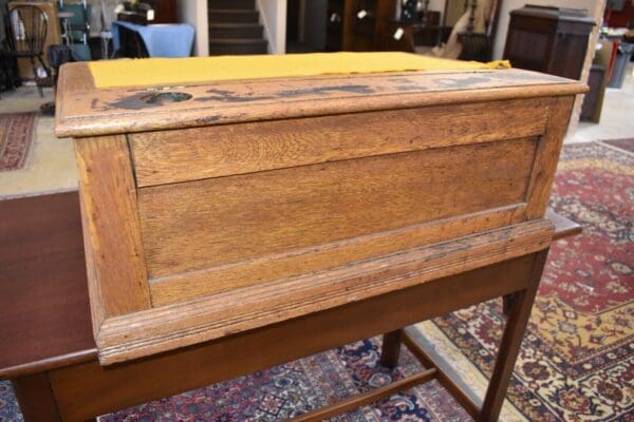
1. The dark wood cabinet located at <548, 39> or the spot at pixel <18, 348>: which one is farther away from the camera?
The dark wood cabinet located at <548, 39>
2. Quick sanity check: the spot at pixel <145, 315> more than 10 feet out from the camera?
No
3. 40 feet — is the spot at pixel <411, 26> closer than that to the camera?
Yes
